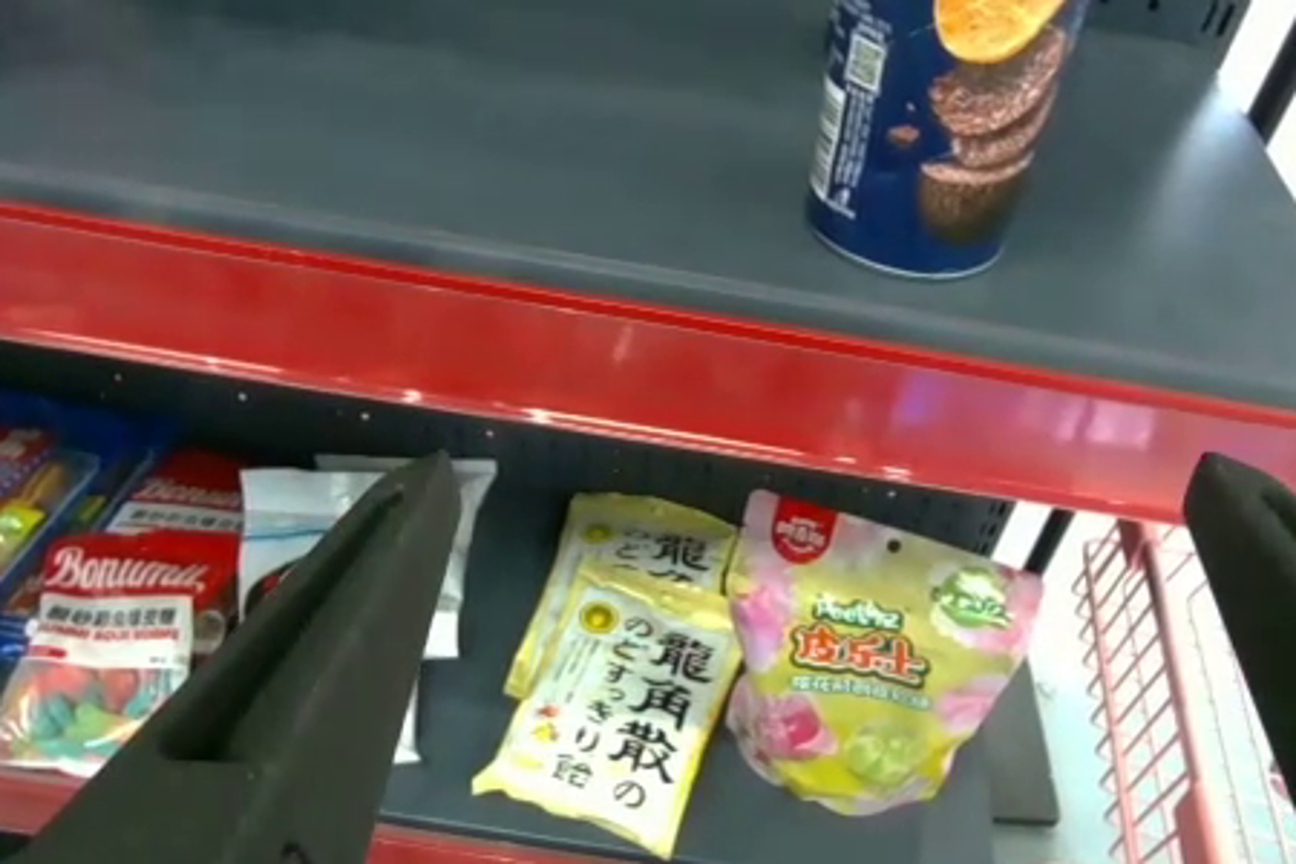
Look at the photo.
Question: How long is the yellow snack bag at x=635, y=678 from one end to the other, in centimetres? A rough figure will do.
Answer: 18 centimetres.

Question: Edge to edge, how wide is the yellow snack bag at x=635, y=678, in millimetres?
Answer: 119 millimetres.

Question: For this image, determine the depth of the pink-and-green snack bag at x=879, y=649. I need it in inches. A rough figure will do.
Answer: 21 inches.

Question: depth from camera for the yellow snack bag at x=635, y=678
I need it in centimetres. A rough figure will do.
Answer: 63 centimetres.

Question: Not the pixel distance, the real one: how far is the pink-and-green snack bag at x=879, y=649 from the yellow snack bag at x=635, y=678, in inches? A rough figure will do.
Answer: 7 inches.

